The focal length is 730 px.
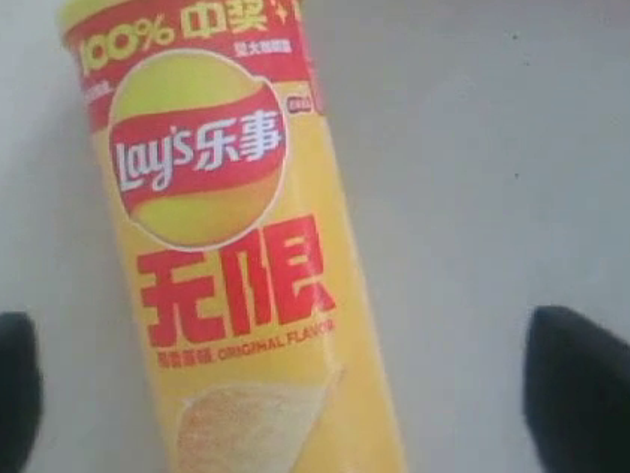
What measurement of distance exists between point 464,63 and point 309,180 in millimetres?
103

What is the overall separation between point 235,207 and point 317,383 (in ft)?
0.148

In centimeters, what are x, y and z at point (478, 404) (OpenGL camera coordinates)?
(5.4, -5.6, -24.9)

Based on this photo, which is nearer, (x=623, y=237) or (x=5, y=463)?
(x=5, y=463)

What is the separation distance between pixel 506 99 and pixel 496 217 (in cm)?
4.1

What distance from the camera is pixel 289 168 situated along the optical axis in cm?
17.3

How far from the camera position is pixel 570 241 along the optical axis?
25.6cm

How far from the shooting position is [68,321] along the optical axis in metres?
0.227

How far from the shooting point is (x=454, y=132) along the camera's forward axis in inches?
9.88

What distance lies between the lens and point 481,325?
25.0cm

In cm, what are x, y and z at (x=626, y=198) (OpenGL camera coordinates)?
(10.7, 1.3, -25.9)

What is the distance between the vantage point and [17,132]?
227 millimetres

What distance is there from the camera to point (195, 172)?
167mm

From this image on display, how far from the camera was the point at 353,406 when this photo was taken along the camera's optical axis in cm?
17.5

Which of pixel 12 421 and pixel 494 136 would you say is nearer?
pixel 12 421

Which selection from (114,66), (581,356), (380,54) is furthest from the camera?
(380,54)

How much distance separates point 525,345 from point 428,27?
112 mm

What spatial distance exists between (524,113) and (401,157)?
4.6 cm

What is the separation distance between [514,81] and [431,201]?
51 mm

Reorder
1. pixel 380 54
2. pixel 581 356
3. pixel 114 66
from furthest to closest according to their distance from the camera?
pixel 380 54 → pixel 114 66 → pixel 581 356

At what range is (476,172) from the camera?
0.252 meters

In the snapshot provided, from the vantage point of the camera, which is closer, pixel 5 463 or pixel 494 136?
pixel 5 463

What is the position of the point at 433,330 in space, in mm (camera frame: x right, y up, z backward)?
(39, -31, -247)
